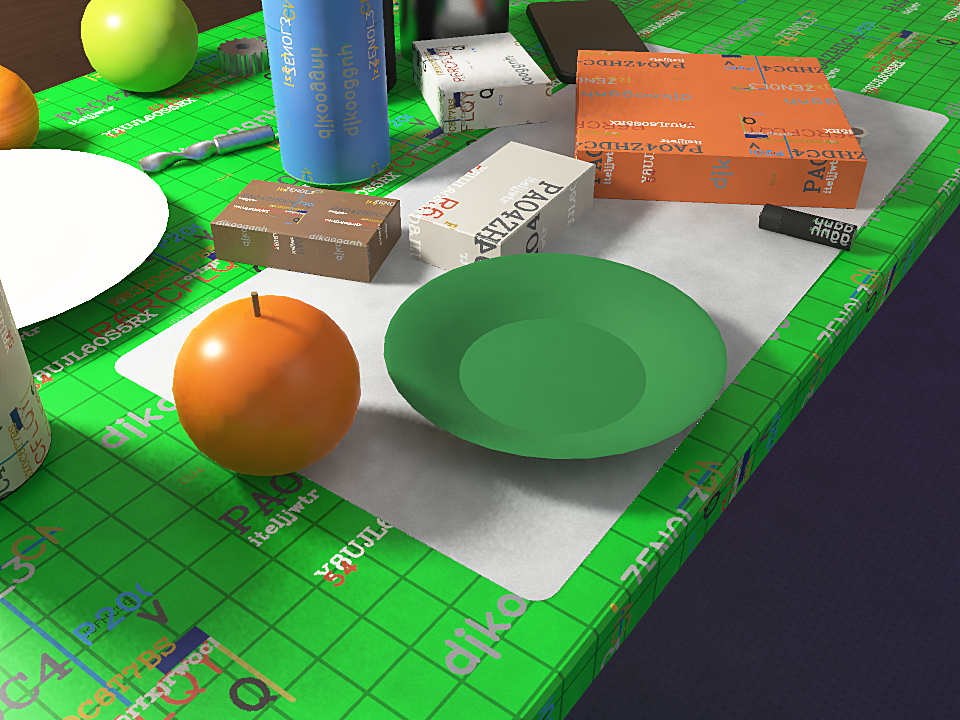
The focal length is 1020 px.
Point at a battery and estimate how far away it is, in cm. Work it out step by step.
Location: (807, 227)
Opposite edges: (759, 215), (854, 239)
Apparent size = √((854 − 759)² + (239 − 215)²) = 98 px
True size ≈ 5.1 cm
Depth = focal length × true size / apparent size = 1020 × 5.1 / 98 = 53.1 cm
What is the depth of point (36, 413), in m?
0.406
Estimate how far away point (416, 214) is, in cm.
52.7
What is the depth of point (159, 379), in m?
0.461
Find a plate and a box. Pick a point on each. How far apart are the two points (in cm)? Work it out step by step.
Plate: pixel (555, 355), depth ≈ 47.0 cm
Box: pixel (308, 230), depth ≈ 52.1 cm
Offset across the image ≈ 13.8 cm
Depth offset = 52.1 − 47.0 = 5.1 cm
Distance = √(offset across the image² + depth offset²) = √(13.8² + 5.1²) = 14.7 cm
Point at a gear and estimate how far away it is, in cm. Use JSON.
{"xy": [243, 56], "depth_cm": 73.2}
